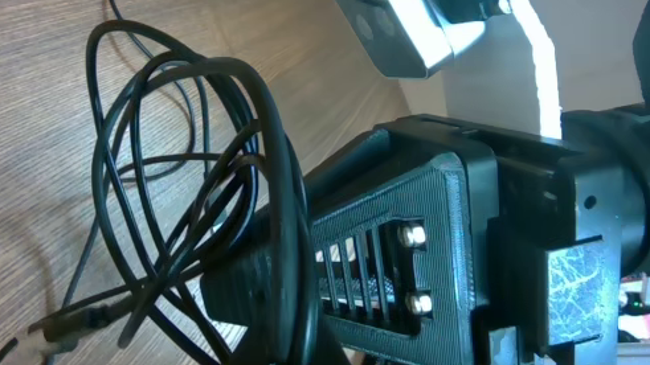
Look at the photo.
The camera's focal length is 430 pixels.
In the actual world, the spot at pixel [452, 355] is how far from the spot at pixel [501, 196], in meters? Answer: Close to 0.05 m.
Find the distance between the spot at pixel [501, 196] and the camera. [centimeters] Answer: I'd estimate 12 cm.
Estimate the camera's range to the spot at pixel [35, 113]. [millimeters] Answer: That's 257 mm.
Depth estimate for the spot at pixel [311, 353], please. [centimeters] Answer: The depth is 7 cm.
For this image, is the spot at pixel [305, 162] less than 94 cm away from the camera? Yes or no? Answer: yes
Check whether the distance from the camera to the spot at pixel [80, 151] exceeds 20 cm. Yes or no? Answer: yes
